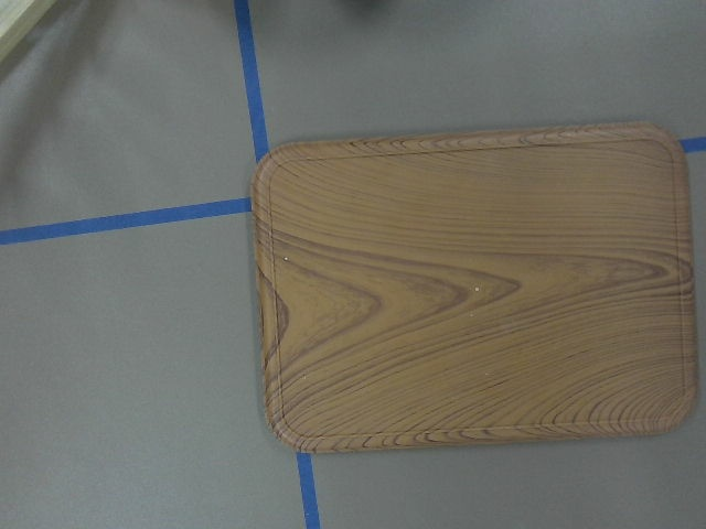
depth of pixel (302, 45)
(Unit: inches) 14.4 in
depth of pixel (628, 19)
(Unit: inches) 14.2 in
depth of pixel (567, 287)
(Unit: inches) 14.1 in
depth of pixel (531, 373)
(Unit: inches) 14.2 in
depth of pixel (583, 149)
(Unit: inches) 14.0 in
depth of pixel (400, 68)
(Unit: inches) 14.4 in
